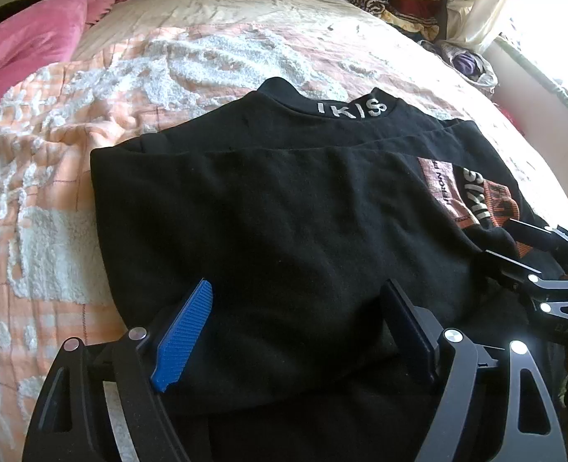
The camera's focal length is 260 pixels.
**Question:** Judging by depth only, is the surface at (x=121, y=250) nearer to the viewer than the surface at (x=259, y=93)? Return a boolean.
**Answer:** true

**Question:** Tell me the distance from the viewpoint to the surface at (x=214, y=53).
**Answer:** around 0.268 m

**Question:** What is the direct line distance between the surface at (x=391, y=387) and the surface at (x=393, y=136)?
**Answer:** around 0.194 m

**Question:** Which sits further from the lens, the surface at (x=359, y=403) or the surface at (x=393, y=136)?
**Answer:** the surface at (x=393, y=136)

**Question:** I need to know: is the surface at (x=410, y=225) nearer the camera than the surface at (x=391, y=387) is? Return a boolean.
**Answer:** false

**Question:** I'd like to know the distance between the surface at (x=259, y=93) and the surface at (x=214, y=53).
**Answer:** around 0.165 m

